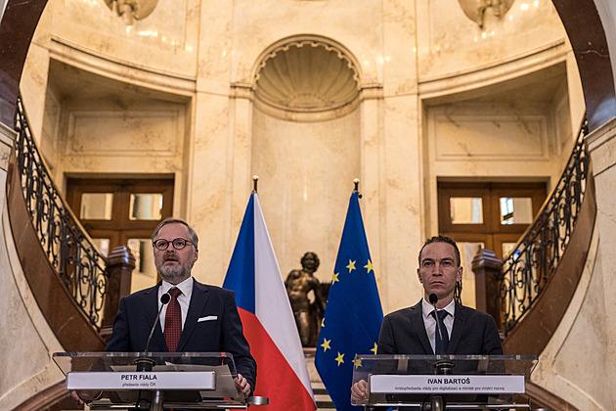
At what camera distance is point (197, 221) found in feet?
34.5

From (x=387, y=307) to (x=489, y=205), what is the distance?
8.47ft

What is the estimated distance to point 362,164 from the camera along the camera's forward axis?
10.9 m

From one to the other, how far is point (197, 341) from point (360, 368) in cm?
81

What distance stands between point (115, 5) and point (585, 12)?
24.0 feet

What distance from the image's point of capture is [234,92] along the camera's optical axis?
11.0m

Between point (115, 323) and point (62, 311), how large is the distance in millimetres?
3746

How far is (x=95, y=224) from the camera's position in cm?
1155

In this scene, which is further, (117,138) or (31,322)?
(117,138)

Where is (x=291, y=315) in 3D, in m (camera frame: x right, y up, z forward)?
(-0.10, -0.68, 4.86)

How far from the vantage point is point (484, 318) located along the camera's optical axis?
10.1ft

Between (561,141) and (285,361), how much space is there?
7693 millimetres

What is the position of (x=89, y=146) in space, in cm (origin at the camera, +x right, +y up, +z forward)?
(-320, 87, 1144)

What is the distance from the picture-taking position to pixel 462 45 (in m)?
11.0

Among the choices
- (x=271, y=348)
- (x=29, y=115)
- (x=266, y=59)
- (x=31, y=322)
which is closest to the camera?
(x=271, y=348)

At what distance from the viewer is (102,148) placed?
1145 cm

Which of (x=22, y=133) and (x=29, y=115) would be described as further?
(x=29, y=115)

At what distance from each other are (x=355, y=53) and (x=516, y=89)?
2.34 m

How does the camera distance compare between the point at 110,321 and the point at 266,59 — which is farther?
the point at 266,59

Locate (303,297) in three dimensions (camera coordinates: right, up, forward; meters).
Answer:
(-0.05, -1.07, 9.08)

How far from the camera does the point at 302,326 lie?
8.97 m

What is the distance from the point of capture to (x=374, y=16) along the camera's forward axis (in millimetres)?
11438

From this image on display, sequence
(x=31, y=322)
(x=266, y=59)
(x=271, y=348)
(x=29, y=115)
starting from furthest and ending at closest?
(x=266, y=59)
(x=29, y=115)
(x=31, y=322)
(x=271, y=348)
